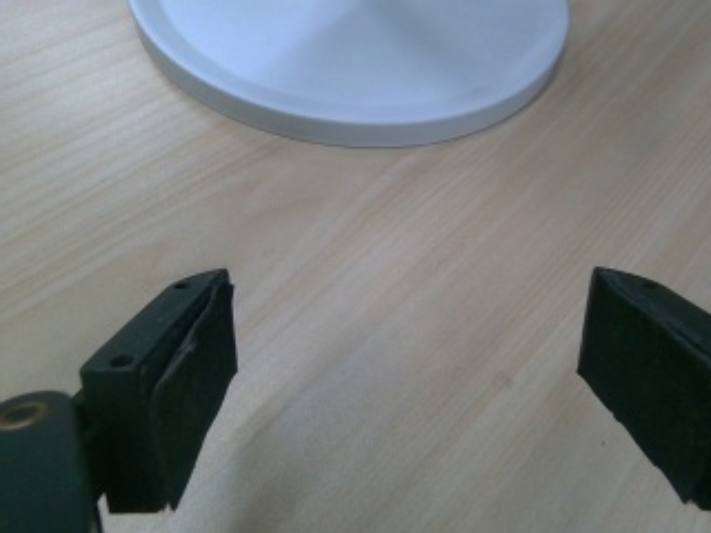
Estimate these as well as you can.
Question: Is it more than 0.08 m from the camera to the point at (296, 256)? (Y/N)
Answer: Y

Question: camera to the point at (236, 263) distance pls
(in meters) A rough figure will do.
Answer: 0.16

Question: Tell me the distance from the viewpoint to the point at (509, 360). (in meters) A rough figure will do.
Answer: 0.15

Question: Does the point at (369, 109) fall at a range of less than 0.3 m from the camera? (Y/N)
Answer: Y

